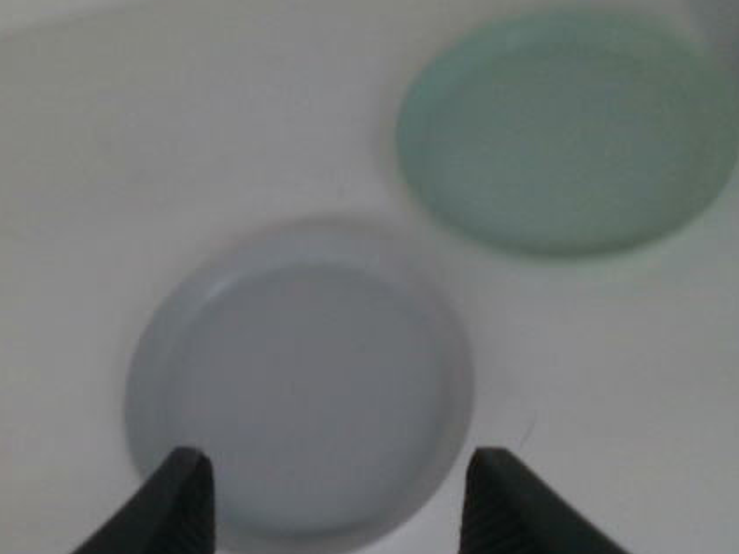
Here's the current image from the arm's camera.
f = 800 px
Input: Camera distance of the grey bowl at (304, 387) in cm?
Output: It's roughly 41.4 cm from the lens.
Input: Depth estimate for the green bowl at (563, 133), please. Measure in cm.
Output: That's 47.0 cm.
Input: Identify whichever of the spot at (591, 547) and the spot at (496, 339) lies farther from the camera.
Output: That's the spot at (496, 339).
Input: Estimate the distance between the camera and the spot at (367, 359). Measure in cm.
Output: I'd estimate 41.7 cm.
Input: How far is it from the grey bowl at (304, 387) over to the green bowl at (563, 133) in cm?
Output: The distance is about 20.7 cm.
